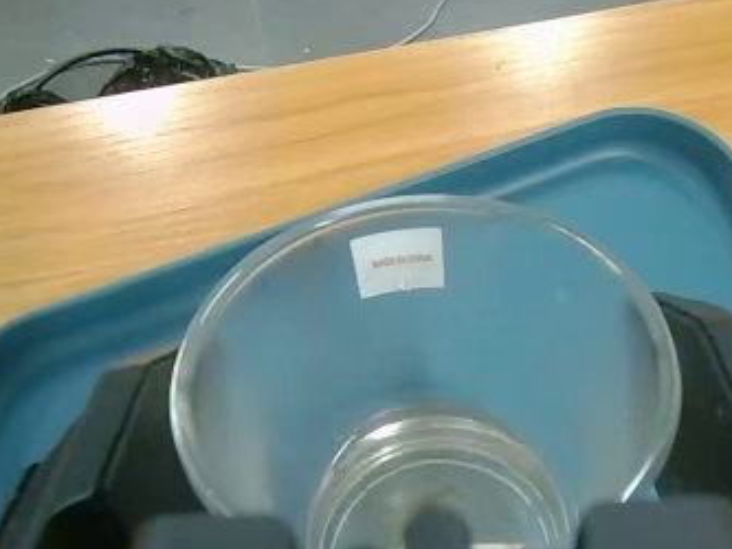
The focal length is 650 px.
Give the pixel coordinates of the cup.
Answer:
(425, 385)

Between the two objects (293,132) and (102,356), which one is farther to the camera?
(293,132)

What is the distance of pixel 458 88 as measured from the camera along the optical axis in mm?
221

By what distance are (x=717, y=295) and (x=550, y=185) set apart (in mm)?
59

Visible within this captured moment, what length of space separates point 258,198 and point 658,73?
137 mm

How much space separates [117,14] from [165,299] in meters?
1.170

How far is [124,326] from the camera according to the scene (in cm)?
18.7

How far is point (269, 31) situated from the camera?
3.904 feet

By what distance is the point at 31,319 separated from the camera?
180 mm

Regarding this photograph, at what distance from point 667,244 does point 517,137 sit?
58mm

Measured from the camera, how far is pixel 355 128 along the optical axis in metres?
0.216

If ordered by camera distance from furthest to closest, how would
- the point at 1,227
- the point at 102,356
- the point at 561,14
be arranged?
the point at 561,14, the point at 1,227, the point at 102,356

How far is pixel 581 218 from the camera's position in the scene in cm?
19.8

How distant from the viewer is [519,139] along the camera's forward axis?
198 millimetres

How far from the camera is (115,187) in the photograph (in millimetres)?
212

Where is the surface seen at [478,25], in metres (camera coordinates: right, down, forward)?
(0.193, -0.418, 1.180)

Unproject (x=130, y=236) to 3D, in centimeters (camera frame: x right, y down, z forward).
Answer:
(-7.0, -1.1, 20.5)

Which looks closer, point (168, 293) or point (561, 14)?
point (168, 293)
